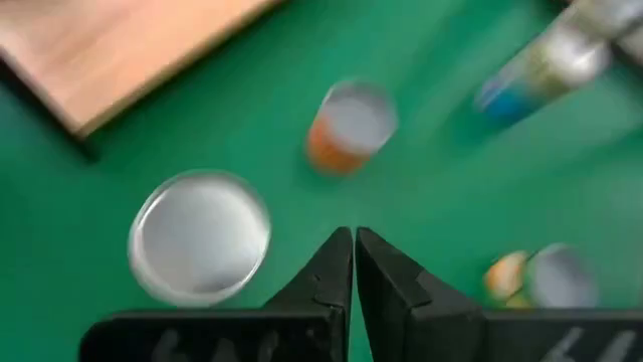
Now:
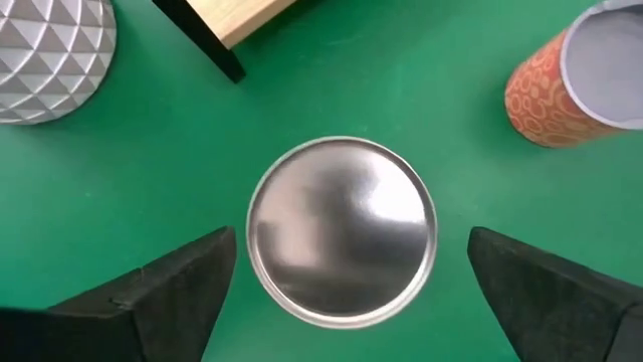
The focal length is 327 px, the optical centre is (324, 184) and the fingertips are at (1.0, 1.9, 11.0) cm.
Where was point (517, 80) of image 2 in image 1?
[310, 136]
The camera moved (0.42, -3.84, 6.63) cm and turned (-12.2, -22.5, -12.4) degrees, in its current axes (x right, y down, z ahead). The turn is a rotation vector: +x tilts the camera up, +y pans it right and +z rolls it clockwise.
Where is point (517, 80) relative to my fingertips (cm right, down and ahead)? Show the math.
Match in image 1: (310, 136)
Lens distortion: too large to triangulate
Depth by eye ≈ 19.2 cm
Right of the camera ≈ 11.5 cm
Down from the camera ≈ -6.1 cm
From the fingertips = (right, down, depth) - fingertips = (11.5, -6.1, 19.2) - (1.0, 1.9, 11.0) = (10.5, -8.0, 8.2) cm
Would closing now pinch that exact spot? no
